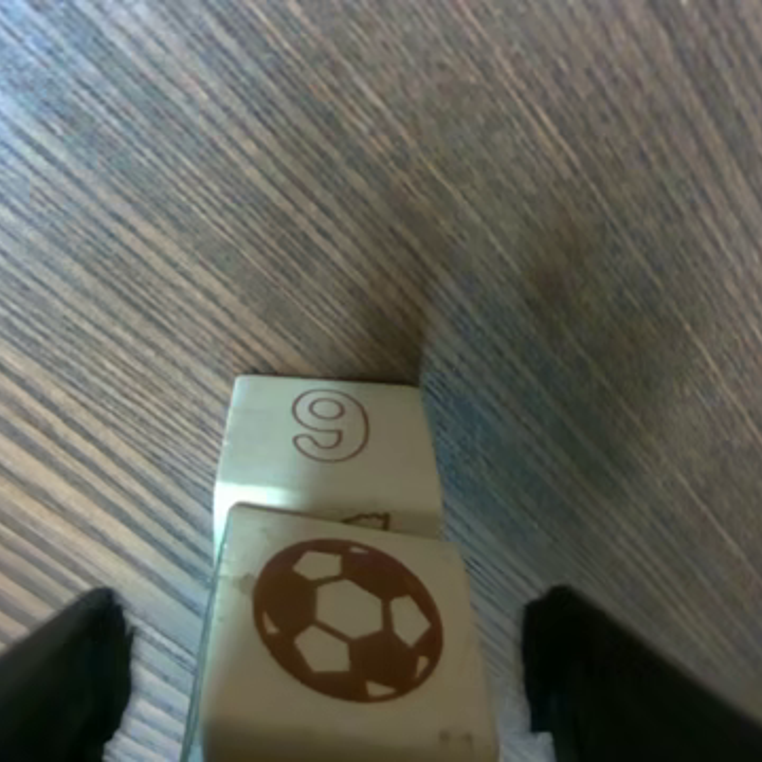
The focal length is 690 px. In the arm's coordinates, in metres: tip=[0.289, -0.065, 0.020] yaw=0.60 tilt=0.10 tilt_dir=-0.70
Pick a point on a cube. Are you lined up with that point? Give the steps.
Cube: at (341, 669)
Where the gripper would land: (326, 469)
Error right in the picture ≈ 0.001 m
Error up in the picture ≈ 0.019 m, after correcting for the viewing angle (in raw pixels, the point is below the landing spot)
Picture right, in the arm's axes = (cos(yaw), sin(yaw)) = (cos(0.60), sin(0.60)) = (0.825, 0.565)
Picture up, in the arm's axes = (-sin(yaw), cos(yaw)) = (-0.565, 0.825)
Move = error right × picture right + error up × picture up = 0.001 × (0.825, 0.565) + 0.019 × (-0.565, 0.825) = (-0.010, 0.016) m
Target = tip + move = (0.289, -0.065) + (-0.010, 0.016) = (0.279, -0.049) m
Length of the move = √((-0.010)² + 0.016²) = 0.019 m
Lined up (within 0.02 m)? 0.019 < 0.02, so yes
